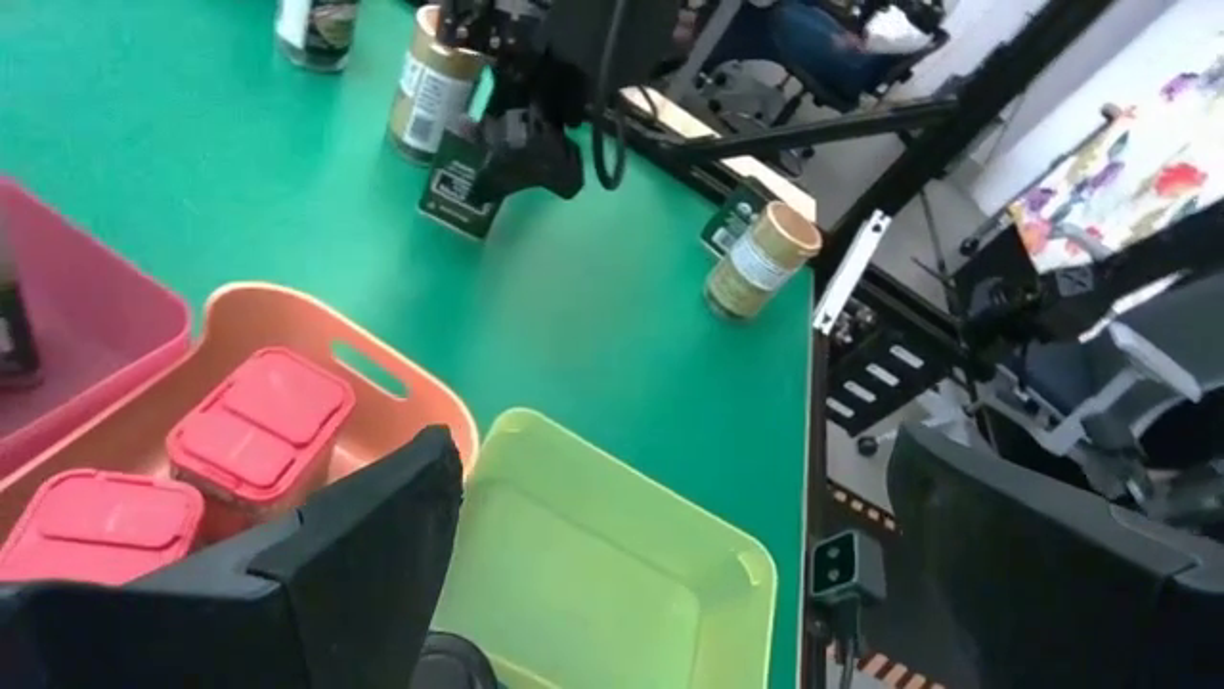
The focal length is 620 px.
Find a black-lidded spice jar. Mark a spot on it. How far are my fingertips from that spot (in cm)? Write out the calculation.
Where the fingertips would meet: at (675, 458), depth: about 11.0 cm
Black-lidded spice jar: at (320, 48), depth: about 52.3 cm
Ahead = object depth - fingertip depth = 52.3 - 11.0 = 41.3 cm
Right of the fingertips: about -26.4 cm
Down from the fingertips: about -27.6 cm
Distance = sqrt(ahead^2 + right^2 + down^2) = sqrt(41.3^2 + (-26.4)^2 + (-27.6)^2) = 56.3 cm
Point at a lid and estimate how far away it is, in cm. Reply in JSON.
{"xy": [108, 525], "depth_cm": 20.5}
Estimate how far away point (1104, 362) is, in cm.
178.5
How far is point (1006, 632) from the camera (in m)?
0.08
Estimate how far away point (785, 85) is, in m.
3.41
